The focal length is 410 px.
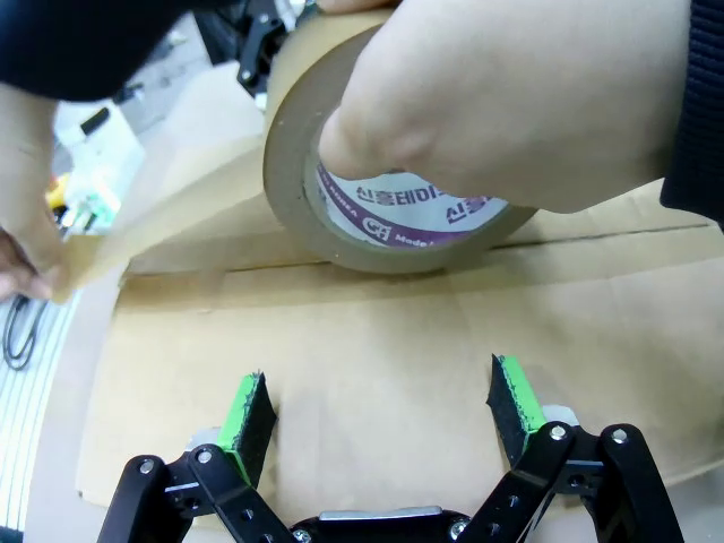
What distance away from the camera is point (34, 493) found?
9.34 inches

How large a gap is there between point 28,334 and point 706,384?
2.760ft

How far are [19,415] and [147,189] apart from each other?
0.39m

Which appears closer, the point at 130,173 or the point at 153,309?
the point at 153,309

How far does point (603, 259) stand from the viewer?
28.9cm

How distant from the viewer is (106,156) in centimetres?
53.4

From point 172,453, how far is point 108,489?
6.8 centimetres

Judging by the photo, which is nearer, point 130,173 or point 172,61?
point 130,173

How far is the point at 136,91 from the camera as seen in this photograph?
2.58m

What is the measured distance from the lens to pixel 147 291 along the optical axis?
1.110 feet

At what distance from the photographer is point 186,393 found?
27.6cm

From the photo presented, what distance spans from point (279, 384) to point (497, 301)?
16.0 cm

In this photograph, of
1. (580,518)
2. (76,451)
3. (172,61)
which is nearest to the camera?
(580,518)

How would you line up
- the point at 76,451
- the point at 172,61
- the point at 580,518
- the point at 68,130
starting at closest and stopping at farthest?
1. the point at 580,518
2. the point at 76,451
3. the point at 68,130
4. the point at 172,61

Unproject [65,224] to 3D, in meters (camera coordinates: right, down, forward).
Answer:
(-0.512, -0.099, 0.581)

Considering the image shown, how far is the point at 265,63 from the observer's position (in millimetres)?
238

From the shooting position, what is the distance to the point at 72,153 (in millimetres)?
516

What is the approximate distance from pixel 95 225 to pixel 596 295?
0.70 metres

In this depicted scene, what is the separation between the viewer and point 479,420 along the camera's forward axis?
23.5 centimetres

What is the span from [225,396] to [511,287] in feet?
0.71

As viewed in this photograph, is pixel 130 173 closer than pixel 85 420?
No

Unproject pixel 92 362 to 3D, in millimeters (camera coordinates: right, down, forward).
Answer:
(-239, 71, 308)

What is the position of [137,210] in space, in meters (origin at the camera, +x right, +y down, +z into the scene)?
(-0.250, -0.079, 0.411)
